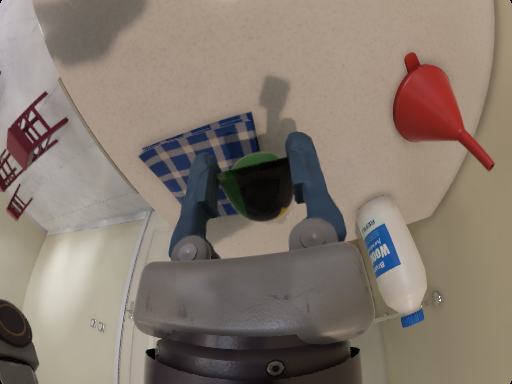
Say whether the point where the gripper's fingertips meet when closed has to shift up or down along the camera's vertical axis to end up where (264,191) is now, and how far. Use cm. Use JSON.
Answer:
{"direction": "down", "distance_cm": 2.2}

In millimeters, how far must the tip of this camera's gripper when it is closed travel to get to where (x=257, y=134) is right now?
97

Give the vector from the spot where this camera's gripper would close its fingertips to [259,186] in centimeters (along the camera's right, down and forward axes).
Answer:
(0.5, 1.9, 0.4)

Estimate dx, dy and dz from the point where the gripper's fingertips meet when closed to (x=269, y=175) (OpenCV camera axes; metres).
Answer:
(0.011, 0.012, 0.001)

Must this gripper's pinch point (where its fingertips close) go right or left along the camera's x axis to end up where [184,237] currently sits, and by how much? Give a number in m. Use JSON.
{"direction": "left", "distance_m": 0.030}

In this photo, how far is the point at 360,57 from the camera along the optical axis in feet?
0.45

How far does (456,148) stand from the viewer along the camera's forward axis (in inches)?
8.18

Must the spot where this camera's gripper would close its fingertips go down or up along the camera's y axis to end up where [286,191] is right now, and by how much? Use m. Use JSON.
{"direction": "down", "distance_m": 0.022}

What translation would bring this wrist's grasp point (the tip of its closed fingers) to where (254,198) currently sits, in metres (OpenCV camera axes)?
(0.002, 0.027, 0.007)

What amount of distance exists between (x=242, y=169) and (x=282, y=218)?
7.3 centimetres

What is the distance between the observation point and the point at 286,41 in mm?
134

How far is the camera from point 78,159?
3.978ft

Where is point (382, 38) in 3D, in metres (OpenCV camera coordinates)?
(0.127, -0.154, 0.118)

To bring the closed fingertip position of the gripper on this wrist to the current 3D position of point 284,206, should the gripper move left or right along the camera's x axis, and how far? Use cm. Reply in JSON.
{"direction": "right", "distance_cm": 2.2}

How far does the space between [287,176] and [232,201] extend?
4.2 cm

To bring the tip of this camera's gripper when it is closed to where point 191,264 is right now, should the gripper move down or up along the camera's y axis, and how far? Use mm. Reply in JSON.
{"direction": "down", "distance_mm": 44}

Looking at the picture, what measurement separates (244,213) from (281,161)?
0.05 m

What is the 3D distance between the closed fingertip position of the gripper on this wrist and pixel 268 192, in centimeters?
2.6

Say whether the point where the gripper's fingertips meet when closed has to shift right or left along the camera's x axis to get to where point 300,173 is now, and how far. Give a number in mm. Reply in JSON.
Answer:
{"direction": "right", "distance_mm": 24}

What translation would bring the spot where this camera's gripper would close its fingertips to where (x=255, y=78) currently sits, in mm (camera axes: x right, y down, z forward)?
(2, -86, 40)
